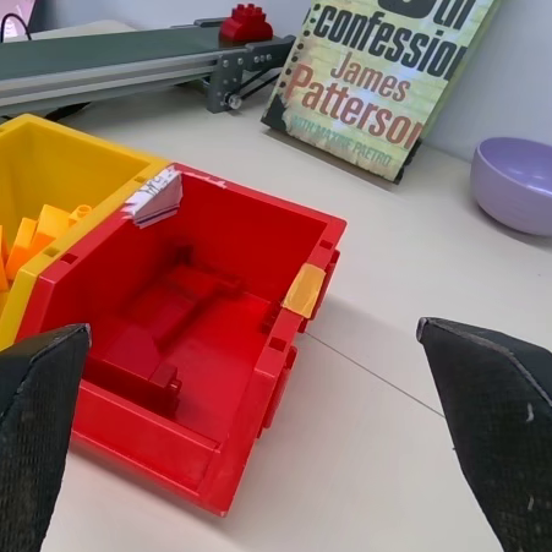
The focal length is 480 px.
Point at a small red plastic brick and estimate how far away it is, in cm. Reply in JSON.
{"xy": [246, 25], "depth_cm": 59.8}
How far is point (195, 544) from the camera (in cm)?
22.6
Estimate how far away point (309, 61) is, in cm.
53.5
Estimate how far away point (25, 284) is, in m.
0.228
